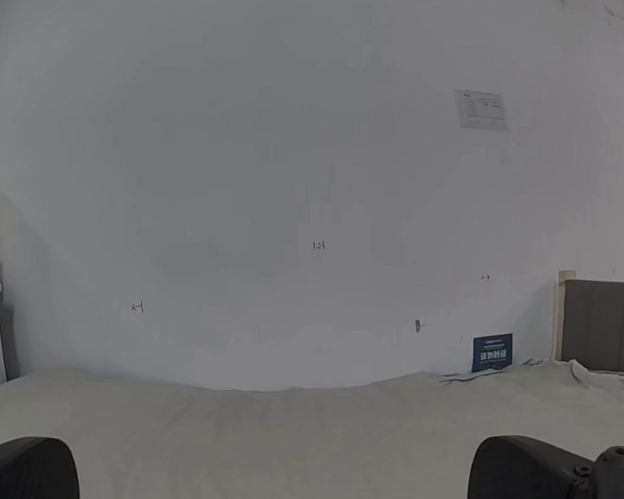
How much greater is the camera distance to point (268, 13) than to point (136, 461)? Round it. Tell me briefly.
Roughly 65 centimeters.

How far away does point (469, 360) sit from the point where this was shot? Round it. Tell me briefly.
About 117 centimeters from the camera.

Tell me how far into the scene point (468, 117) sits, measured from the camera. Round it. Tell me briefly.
122 centimeters from the camera.

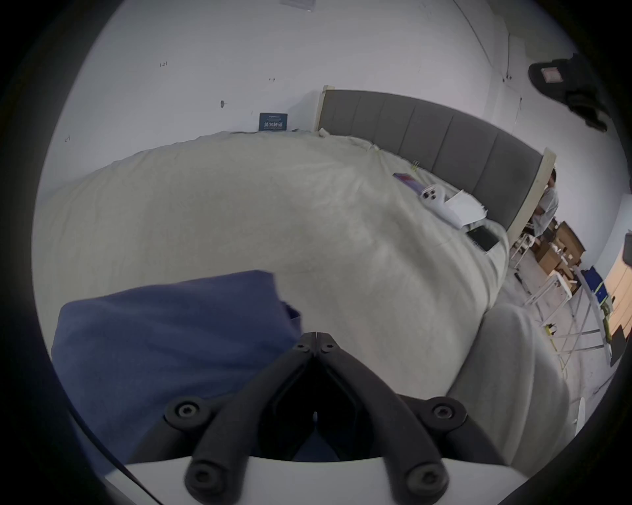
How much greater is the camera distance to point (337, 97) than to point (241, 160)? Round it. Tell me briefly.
Roughly 38 centimeters.

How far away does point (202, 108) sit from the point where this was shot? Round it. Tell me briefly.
About 65 centimeters from the camera.

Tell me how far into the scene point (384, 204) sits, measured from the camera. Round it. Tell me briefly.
34 centimeters from the camera.

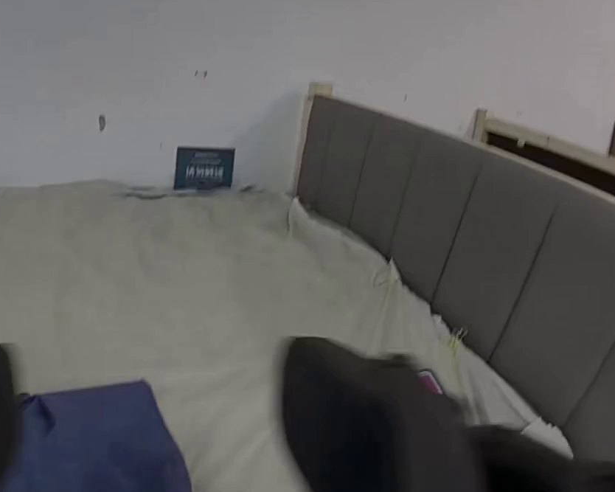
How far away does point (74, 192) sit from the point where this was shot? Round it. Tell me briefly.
About 95 centimeters from the camera.

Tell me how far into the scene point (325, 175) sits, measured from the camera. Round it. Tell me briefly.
108 centimeters from the camera.

